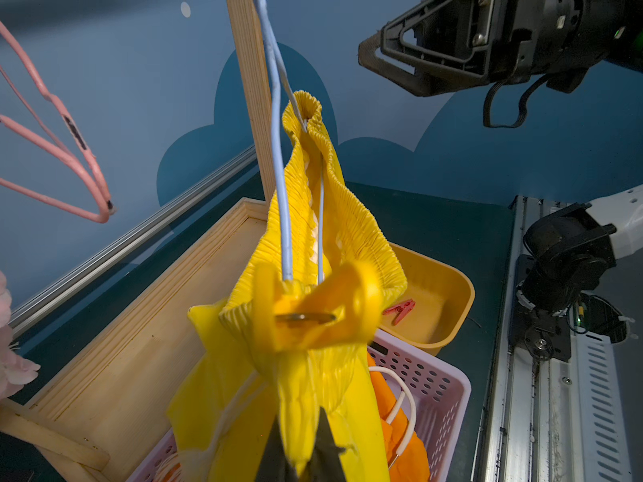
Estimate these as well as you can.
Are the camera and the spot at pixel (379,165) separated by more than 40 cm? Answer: yes
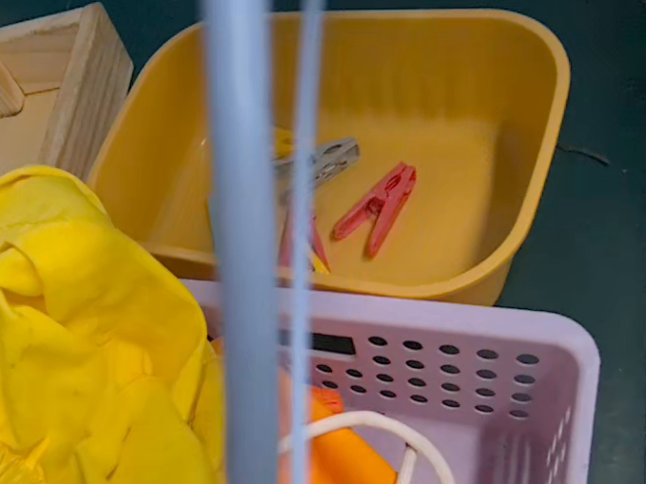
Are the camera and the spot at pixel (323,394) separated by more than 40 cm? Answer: no
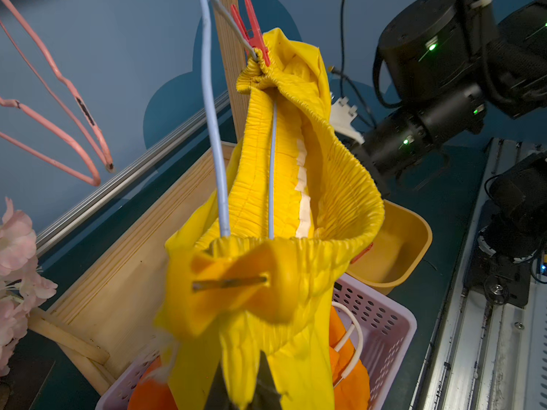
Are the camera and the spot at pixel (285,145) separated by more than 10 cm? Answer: yes
